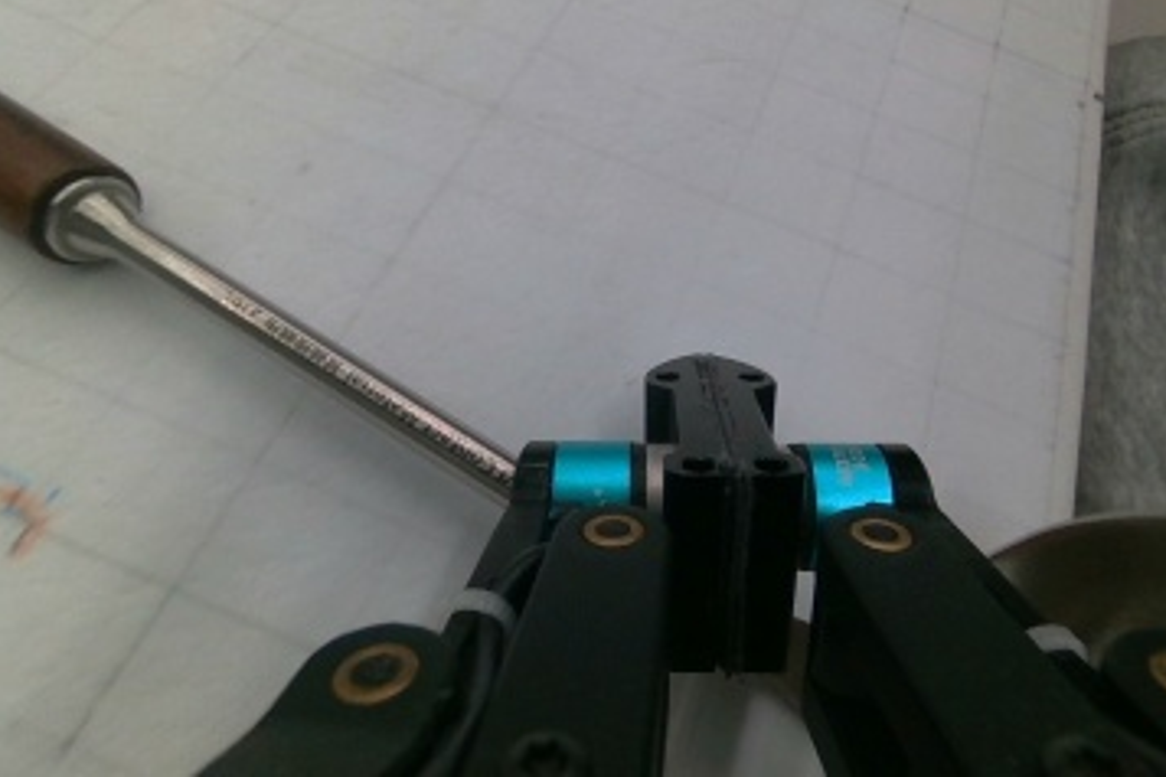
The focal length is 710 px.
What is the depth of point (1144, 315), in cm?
19.0
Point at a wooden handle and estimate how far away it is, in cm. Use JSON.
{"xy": [14, 161], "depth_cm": 10.5}
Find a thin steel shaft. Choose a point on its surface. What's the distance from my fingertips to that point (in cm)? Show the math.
Where the fingertips would meet: pixel (694, 432), depth ≈ 11.4 cm
Thin steel shaft: pixel (96, 230), depth ≈ 10.8 cm
Ahead = object depth - fingertip depth = 10.8 - 11.4 = -0.6 cm
Right of the fingertips ≈ -9.3 cm
Down from the fingertips ≈ -3.1 cm
Straight-line distance = √(ahead² + right² + down²) = √((-0.6)² + (-9.3)² + (-3.1)²) = 9.8 cm
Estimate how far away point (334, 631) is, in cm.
9.4
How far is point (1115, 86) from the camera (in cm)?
23.5
